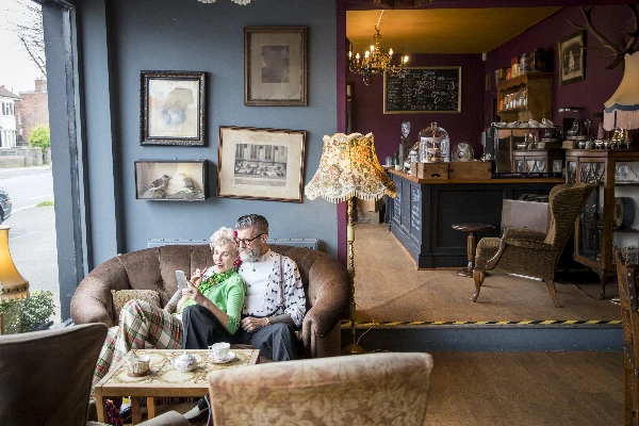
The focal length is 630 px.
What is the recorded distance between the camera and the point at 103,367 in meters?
3.34

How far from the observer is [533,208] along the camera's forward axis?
231 inches

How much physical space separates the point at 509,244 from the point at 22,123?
12.4 ft

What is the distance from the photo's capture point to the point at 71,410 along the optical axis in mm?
2002

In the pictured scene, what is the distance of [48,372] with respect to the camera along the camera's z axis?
1.89m

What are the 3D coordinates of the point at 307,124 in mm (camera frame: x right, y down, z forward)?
(-85, -620, 4406)

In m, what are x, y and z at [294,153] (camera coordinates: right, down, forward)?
(-0.17, -0.41, 4.41)

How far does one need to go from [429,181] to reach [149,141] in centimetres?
300

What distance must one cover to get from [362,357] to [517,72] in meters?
7.72

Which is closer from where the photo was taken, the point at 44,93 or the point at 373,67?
the point at 44,93

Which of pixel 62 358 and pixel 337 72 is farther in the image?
pixel 337 72

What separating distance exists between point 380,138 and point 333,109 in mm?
6696

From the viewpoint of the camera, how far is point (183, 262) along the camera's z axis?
414 cm

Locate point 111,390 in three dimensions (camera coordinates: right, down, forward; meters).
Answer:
(-0.89, 0.76, 2.71)

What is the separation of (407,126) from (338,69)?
4.97 m

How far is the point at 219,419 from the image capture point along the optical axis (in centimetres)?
173

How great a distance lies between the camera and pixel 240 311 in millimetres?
3551

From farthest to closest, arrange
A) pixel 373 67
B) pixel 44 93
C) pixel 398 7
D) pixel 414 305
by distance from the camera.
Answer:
pixel 373 67 → pixel 414 305 → pixel 44 93 → pixel 398 7

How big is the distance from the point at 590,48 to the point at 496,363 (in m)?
3.06

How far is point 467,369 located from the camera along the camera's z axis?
13.7 feet

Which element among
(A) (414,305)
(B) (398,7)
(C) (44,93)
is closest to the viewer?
(B) (398,7)

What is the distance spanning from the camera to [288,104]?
436cm

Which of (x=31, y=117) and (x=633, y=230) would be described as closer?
(x=31, y=117)
